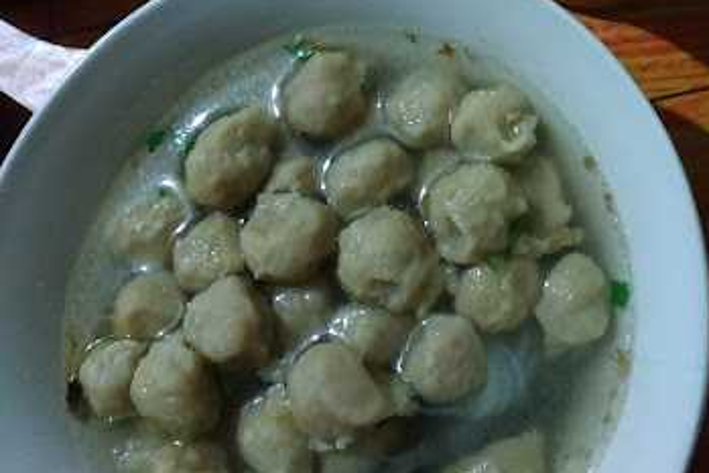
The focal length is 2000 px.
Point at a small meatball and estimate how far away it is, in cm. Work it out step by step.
Pixel: (175, 388)
Opposite edges: (153, 344), (202, 435)
Apparent size = √((202 − 153)² + (435 − 344)²) = 103 px
True size ≈ 2.3 cm
Distance = focal length × true size ÷ apparent size = 2000 × 2.3 ÷ 103 = 44.7 cm
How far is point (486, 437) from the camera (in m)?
0.447
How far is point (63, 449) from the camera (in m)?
0.445
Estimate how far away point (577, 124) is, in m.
0.455
